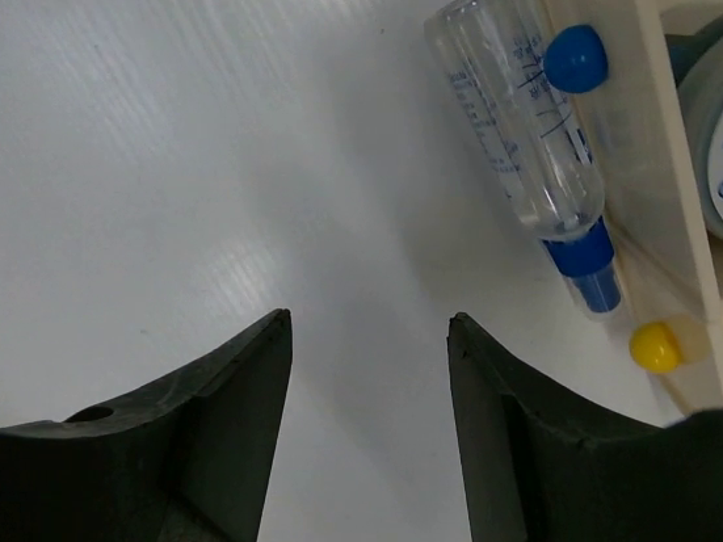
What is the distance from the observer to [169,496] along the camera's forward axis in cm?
7.2

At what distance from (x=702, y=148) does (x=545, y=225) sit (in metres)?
0.067

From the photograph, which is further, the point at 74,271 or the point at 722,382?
the point at 74,271

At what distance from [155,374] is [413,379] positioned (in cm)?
11.8

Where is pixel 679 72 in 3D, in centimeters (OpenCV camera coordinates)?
(8.5, -5.3, 13.0)

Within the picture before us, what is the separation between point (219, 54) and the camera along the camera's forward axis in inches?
7.08

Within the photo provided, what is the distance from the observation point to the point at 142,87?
0.608ft

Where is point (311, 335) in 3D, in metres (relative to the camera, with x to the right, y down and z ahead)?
(-0.022, 0.028, 0.229)

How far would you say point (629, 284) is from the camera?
0.652 feet

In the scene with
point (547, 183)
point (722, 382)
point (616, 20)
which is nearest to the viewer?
point (616, 20)

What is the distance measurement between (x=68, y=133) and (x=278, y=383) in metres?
0.131

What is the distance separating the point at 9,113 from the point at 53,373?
0.383 ft

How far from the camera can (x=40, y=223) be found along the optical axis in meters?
0.210

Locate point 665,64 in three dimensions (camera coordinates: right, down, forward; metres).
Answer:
(0.068, -0.046, 0.109)

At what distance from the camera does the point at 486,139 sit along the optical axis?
17.3 cm

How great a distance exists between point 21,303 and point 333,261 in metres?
0.136

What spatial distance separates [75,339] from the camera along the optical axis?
23.3 cm

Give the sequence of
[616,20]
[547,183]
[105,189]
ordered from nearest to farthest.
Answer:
[616,20] → [547,183] → [105,189]

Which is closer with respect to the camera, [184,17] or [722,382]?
[722,382]

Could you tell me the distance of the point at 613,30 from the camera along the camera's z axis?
4.83 inches

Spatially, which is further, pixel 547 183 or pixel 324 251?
pixel 324 251

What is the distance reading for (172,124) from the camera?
0.191 meters

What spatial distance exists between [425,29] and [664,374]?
0.543 feet
